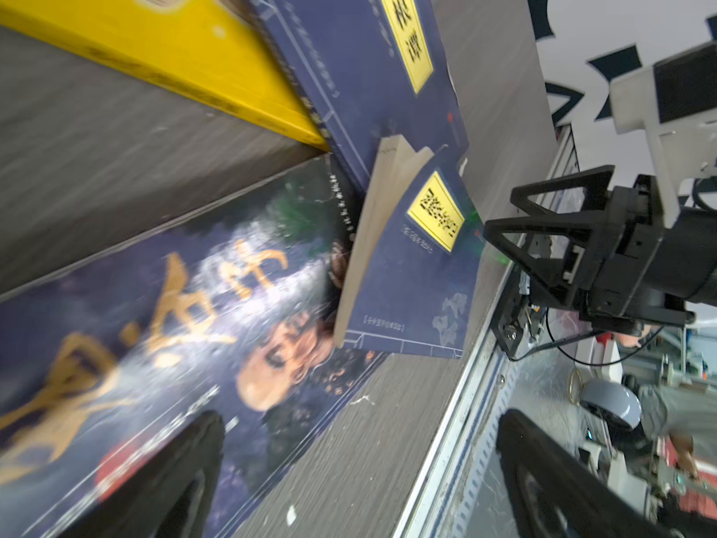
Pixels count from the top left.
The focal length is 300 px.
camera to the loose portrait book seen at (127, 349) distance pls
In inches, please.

4.7

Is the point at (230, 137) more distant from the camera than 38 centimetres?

No.

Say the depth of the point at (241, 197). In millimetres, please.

143

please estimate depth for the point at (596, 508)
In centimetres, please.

6.2

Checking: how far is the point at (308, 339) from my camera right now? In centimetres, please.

18.3

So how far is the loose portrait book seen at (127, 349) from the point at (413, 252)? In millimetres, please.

168

